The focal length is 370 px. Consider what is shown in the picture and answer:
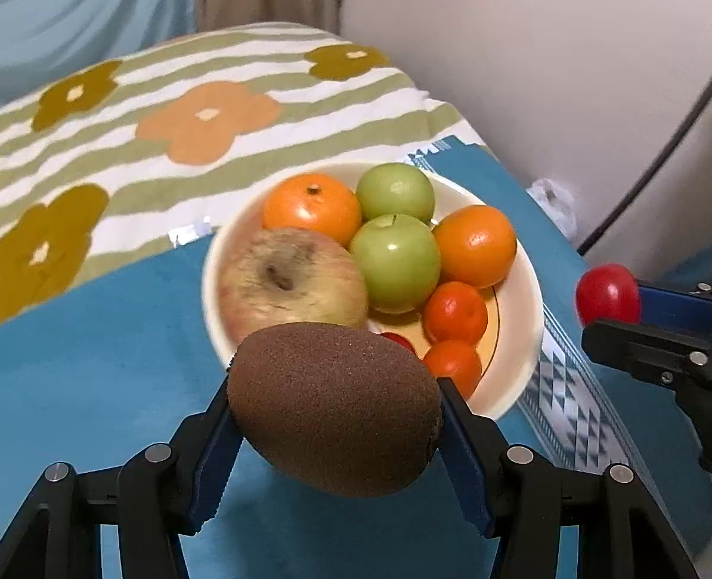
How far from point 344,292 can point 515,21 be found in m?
0.837

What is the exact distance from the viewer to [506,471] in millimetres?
73

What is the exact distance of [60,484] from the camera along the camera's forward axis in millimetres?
52

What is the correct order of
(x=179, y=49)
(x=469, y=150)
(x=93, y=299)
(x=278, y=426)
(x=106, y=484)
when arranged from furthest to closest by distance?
(x=179, y=49)
(x=469, y=150)
(x=93, y=299)
(x=278, y=426)
(x=106, y=484)

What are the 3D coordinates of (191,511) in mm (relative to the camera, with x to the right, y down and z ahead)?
(-34, 46, 60)

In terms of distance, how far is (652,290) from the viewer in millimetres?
119

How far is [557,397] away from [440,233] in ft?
0.440

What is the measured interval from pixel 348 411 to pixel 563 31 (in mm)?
838

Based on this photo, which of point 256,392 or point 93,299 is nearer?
point 256,392

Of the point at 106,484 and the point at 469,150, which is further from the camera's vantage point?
the point at 469,150

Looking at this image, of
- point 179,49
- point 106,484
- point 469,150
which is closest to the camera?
point 106,484

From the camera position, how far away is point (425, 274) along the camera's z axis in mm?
195

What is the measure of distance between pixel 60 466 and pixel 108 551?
13.8 cm

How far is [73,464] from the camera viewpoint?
0.485 ft

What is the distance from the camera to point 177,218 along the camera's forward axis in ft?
1.618

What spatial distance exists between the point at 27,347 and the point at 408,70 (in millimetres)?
1131

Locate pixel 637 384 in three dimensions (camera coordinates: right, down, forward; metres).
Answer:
(0.221, 0.074, 0.219)

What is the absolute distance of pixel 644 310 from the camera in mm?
124

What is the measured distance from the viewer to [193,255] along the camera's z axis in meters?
0.238

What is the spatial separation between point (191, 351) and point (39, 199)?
1.916 ft

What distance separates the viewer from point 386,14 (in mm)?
908

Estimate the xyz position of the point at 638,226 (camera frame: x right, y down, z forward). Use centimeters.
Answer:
(56.8, -12.4, 56.7)

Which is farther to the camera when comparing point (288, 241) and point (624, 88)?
point (624, 88)
